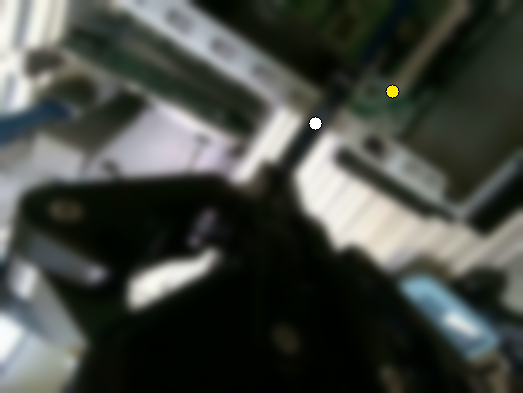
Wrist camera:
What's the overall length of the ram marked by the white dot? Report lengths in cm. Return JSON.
{"answer_cm": 5.3}

